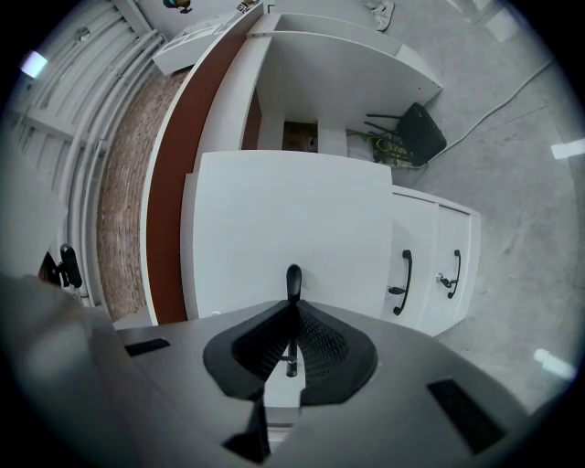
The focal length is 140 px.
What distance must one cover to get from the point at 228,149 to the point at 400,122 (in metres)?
0.73

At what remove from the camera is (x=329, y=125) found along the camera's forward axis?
55.6cm

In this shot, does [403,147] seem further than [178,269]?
Yes

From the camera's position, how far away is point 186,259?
6.60 inches

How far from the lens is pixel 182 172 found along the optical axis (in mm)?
158

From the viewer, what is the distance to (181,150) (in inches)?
5.73

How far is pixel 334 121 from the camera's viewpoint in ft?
1.78

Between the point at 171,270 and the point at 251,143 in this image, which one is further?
the point at 251,143

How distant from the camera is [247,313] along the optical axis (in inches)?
3.15

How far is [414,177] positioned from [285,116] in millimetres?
655

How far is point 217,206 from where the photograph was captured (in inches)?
3.71

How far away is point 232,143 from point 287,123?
0.62 metres

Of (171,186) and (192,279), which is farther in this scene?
(192,279)

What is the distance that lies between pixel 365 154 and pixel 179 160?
0.79 metres

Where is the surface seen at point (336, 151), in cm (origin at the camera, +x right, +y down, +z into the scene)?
(19.9, -38.4, 57.0)

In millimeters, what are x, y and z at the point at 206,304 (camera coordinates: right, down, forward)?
(-74, 60, 97)

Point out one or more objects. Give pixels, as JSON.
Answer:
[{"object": "dark drawer handle", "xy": [292, 277]}]

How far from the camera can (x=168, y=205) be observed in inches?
5.58
